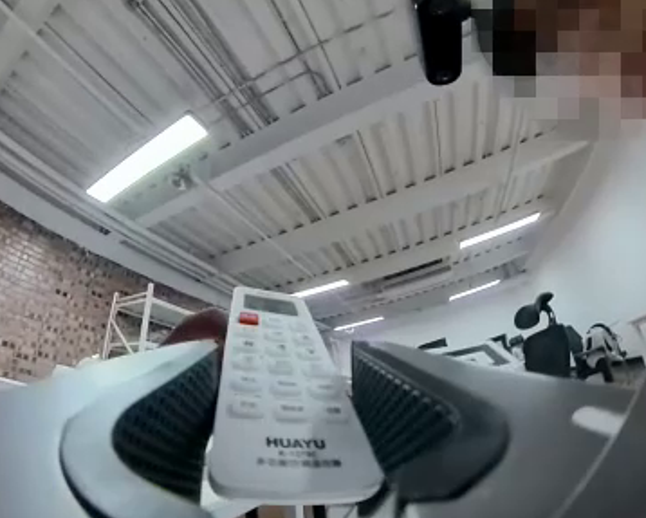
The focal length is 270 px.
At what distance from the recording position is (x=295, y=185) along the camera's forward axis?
283.3 centimetres

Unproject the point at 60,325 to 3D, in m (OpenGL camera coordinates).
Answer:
(-2.298, -0.715, -1.807)

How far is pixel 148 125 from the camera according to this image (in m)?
1.805

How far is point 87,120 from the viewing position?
1.573 metres

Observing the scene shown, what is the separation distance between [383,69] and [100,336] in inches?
139.75

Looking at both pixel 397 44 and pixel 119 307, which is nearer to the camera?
pixel 397 44

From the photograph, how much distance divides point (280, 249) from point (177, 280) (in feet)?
4.851

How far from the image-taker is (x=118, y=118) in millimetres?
1653

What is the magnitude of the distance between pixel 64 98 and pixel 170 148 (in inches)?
48.49

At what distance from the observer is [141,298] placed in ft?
7.468

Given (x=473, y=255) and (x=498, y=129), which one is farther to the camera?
(x=473, y=255)

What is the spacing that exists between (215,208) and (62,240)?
168.6 cm

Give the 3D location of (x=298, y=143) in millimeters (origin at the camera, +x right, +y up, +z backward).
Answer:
(-172, 886, -1973)

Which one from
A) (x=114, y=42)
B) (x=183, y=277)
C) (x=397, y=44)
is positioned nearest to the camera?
(x=114, y=42)

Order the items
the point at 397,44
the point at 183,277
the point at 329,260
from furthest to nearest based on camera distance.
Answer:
1. the point at 329,260
2. the point at 183,277
3. the point at 397,44

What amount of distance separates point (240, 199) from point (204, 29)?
180.4 cm

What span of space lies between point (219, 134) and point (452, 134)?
2.332m

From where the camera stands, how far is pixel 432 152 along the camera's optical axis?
9.127ft

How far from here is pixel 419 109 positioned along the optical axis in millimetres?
2251

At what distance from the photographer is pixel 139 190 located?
7.839ft

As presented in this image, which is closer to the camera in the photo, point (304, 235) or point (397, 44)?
point (397, 44)

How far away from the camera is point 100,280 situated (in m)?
2.296

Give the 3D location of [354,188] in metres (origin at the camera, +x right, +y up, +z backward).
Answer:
(0.374, 0.796, -3.078)
